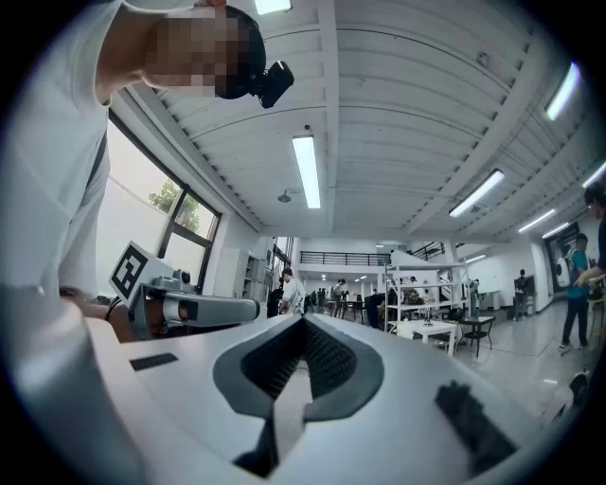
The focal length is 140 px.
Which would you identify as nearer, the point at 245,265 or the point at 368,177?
the point at 368,177

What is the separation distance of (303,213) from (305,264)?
2978mm

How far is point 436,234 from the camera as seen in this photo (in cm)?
307.2

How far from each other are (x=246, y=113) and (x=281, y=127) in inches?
16.61

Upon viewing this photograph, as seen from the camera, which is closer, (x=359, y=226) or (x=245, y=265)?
(x=245, y=265)

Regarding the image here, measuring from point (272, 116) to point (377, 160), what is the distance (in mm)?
1408

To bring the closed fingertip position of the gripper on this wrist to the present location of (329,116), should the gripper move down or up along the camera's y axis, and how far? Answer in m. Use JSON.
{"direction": "up", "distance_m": 1.246}

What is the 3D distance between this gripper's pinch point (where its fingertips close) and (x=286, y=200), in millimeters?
2075

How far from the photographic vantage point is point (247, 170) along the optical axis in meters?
2.02

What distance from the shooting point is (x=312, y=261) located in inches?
222.35

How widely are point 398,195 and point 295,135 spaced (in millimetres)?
2046

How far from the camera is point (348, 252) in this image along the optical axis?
558.6 centimetres

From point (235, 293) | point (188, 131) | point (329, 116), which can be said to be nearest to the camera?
point (329, 116)

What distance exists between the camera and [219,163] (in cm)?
184.5

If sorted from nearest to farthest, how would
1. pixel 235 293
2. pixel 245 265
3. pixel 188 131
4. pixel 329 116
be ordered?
pixel 329 116, pixel 188 131, pixel 235 293, pixel 245 265

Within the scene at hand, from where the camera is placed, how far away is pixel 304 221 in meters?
3.45

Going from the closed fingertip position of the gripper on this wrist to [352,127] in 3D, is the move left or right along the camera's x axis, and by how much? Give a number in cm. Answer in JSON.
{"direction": "right", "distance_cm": 54.0}

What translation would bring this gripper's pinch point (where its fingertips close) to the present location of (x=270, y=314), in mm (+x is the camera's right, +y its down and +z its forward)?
(-915, 1907, 3490)

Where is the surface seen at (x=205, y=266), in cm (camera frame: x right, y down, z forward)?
(-181.5, 45.4, 232.0)

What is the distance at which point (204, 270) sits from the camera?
228.1 cm

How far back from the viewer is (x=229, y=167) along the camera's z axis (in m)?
1.93

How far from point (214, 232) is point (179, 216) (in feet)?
2.55

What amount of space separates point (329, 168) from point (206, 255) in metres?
2.53

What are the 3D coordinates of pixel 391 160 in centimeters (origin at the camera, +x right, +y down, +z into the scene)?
(116.8, -109.3, 158.8)

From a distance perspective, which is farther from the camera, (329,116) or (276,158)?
(276,158)

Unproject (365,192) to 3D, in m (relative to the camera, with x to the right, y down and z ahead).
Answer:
(1.047, -0.851, 2.282)

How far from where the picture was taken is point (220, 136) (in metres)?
1.42
